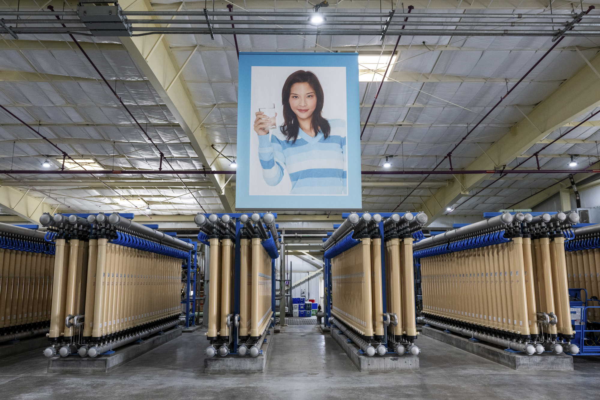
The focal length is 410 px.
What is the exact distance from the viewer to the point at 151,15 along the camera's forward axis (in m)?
9.02

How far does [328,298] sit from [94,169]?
1346cm

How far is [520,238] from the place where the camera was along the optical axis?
8891mm

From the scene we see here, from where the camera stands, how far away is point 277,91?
8594mm

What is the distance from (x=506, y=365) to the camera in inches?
342

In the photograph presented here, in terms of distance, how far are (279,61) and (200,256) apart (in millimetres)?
15517

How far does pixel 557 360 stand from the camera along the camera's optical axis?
840 cm

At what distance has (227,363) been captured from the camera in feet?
27.5

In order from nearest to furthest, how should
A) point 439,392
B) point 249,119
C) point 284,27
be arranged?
point 439,392 < point 249,119 < point 284,27

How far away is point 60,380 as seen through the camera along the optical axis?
25.2 feet

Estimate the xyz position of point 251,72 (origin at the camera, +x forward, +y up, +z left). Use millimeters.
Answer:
(8672, 2686, 1012)

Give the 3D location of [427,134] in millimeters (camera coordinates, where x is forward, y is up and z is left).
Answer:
(17281, 2739, -5359)

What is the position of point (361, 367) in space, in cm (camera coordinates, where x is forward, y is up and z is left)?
(838, -340, -124)

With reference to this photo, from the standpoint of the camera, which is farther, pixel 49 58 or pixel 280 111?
pixel 49 58

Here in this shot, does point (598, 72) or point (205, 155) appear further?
point (205, 155)

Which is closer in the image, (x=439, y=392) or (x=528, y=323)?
(x=439, y=392)

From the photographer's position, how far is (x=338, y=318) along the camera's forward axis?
13.5m

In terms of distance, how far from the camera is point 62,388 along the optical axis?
23.4 ft

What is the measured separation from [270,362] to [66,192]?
68.4 feet

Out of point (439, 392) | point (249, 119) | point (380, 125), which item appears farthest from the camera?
point (380, 125)

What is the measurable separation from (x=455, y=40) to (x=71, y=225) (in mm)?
10526

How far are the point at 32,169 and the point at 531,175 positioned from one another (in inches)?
1012

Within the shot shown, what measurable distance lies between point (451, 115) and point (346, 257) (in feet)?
23.9
